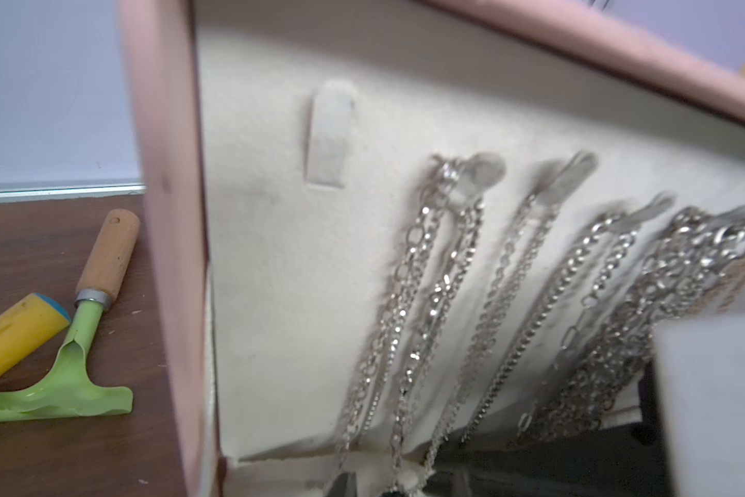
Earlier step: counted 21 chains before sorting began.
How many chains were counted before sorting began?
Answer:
The earlier count was 21 chains.
At what distance from the camera does the wooden handle at (82, 369) appear? Measure in inches.
Answer:
8.6 in
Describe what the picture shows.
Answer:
Silver-coloured chains hang on small hooks inside an open pink box with a pale lining, beside a green tool and a yellow object on a brown surface.
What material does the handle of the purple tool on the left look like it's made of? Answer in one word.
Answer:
Wood, though the tool is green
In this picture, the wooden handle at (82, 369) is left of the gripper or right?
Answer:
left
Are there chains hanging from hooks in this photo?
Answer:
Yes, several chains are hanging from hooks.
